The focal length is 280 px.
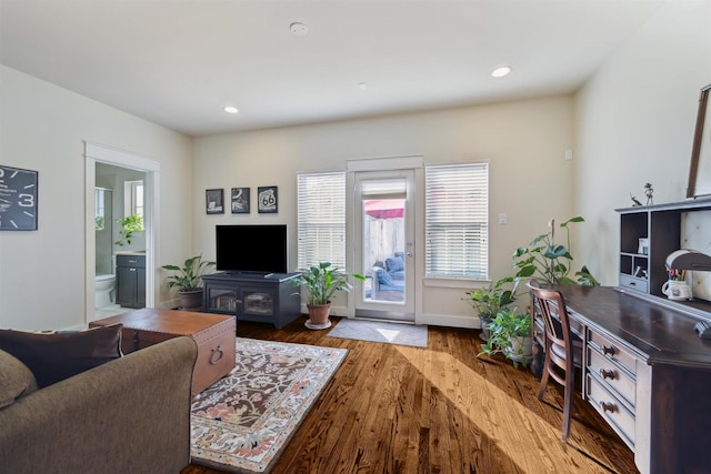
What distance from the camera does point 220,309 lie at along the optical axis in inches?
146

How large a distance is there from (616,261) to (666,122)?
1.05m

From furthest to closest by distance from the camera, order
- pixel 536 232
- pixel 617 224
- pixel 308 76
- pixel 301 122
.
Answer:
pixel 301 122 > pixel 536 232 > pixel 308 76 > pixel 617 224

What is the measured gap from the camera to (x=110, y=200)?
4820 millimetres

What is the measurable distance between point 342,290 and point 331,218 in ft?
3.25

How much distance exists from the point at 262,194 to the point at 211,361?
2.53 meters

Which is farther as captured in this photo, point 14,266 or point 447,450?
point 14,266

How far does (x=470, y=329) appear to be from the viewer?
11.0 ft

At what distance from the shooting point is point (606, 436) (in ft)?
5.30

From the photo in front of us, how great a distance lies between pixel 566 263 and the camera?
10.2 ft

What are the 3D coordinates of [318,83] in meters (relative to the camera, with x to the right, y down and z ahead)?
(-0.37, -1.52, 2.81)

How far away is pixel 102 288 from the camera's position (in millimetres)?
4285

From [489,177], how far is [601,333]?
7.75 ft

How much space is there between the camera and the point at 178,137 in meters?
4.23

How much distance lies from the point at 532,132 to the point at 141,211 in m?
5.95

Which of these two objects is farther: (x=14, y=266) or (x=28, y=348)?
(x=14, y=266)

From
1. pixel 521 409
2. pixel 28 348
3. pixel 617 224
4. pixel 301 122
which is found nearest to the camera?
pixel 28 348

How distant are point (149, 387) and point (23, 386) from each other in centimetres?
35

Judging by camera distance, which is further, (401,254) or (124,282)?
(124,282)

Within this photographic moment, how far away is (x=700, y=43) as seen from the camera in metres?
1.56

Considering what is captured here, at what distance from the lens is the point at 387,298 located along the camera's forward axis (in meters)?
3.70

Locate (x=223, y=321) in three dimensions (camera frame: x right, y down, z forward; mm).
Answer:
(-1015, 651, 2176)

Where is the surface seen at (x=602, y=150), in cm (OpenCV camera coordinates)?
(220, -77, 251)
